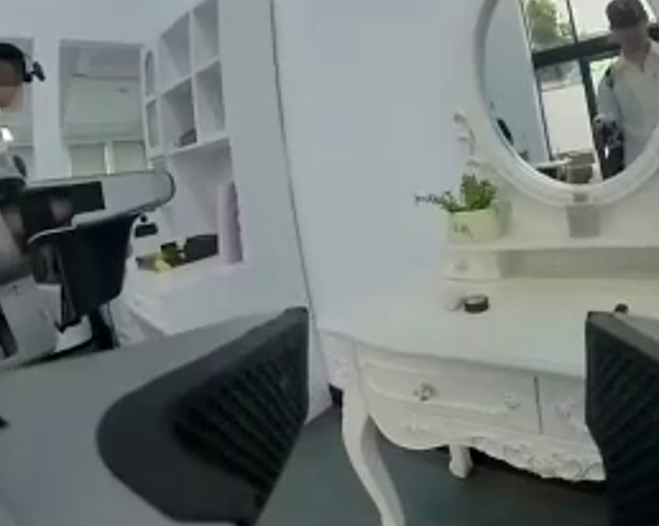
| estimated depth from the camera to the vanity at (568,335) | 56.3cm |
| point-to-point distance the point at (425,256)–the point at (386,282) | 21.8cm |
